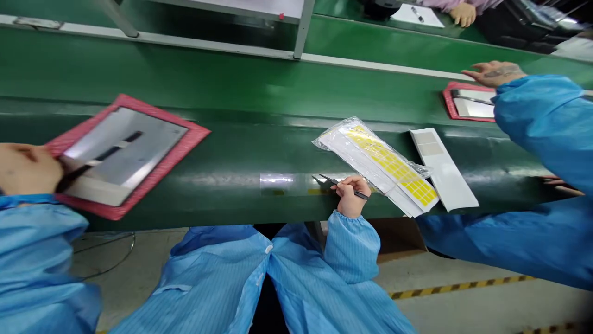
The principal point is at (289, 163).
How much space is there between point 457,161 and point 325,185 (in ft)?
1.464

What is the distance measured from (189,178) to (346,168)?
0.372 m

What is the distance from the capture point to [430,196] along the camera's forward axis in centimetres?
37.5

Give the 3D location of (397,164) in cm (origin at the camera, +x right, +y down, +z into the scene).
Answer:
(28.7, 0.3, 38.3)

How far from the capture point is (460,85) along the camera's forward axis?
1.643 ft

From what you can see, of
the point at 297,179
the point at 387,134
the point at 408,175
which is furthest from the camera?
the point at 387,134

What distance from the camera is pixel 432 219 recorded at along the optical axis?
554 millimetres

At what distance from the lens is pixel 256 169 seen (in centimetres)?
33.5

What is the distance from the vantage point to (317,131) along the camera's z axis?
387 mm

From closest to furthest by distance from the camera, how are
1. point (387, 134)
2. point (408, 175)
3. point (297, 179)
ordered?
point (297, 179) < point (408, 175) < point (387, 134)

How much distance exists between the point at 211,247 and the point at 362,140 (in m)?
0.524

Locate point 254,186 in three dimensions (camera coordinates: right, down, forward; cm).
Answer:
(-8.1, 6.7, 33.0)

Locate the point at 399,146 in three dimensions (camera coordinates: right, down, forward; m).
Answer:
(0.325, -0.067, 0.426)

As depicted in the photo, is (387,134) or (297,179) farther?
(387,134)

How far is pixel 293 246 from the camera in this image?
0.377 metres

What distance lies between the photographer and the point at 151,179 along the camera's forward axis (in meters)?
0.296

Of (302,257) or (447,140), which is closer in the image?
(302,257)

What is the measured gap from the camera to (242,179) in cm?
33.0

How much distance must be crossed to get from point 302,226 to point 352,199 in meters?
0.285

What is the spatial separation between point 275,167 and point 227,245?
0.906 ft

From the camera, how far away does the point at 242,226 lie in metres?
0.366

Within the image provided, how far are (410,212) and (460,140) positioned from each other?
35.9cm
